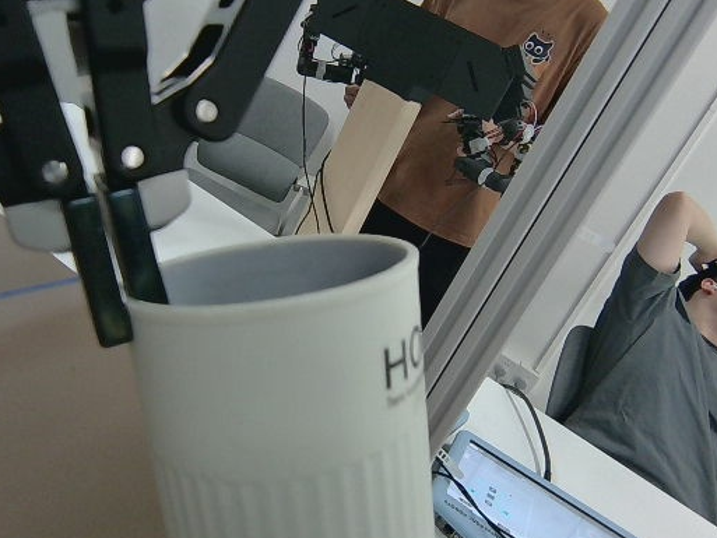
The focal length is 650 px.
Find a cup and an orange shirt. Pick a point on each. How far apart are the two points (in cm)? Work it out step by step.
Cup: pixel (280, 369), depth ≈ 14.9 cm
Orange shirt: pixel (554, 27), depth ≈ 154.2 cm
Gap in the image plane ≈ 78.5 cm
Depth gap = 154.2 - 14.9 = 139.3 cm
Total distance = √(gap in the image plane² + depth gap²) = √(78.5² + 139.3²) = 159.9 cm
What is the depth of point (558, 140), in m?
0.472
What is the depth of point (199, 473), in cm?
15.6
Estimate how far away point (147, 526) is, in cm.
47.6
